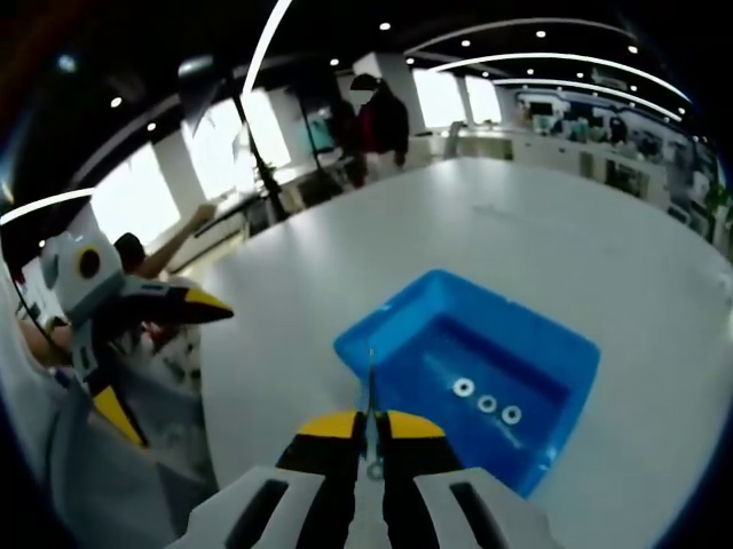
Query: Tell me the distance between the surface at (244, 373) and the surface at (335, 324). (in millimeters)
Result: 125 millimeters.
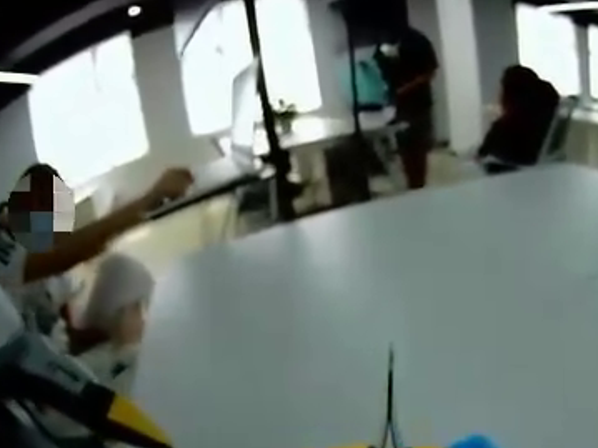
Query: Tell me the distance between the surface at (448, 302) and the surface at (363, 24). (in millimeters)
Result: 1579 millimeters.
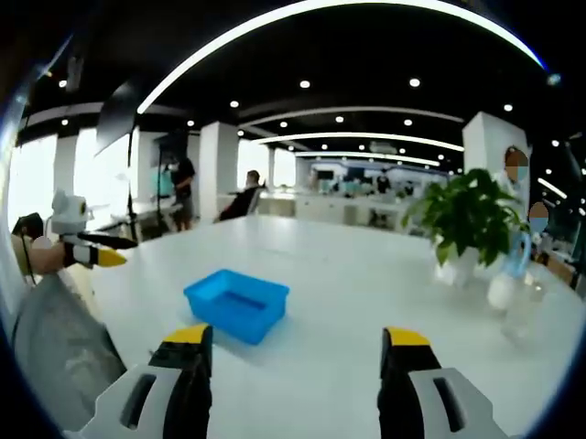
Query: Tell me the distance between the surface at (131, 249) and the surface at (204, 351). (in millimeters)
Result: 767 millimeters.
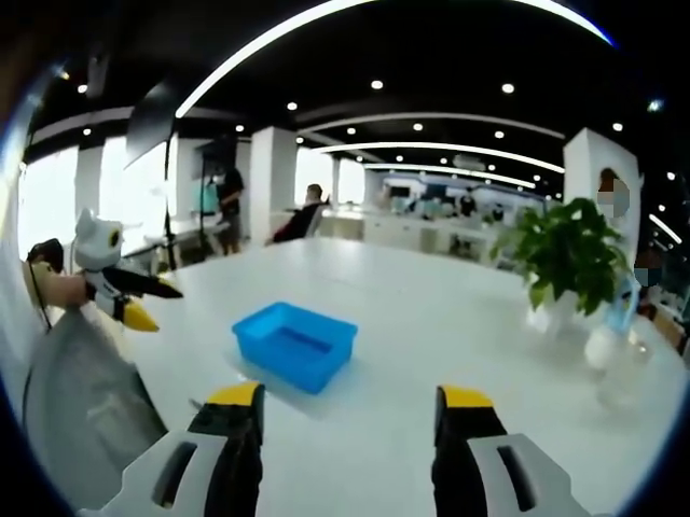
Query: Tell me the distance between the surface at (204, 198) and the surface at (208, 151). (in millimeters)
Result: 421 millimeters.
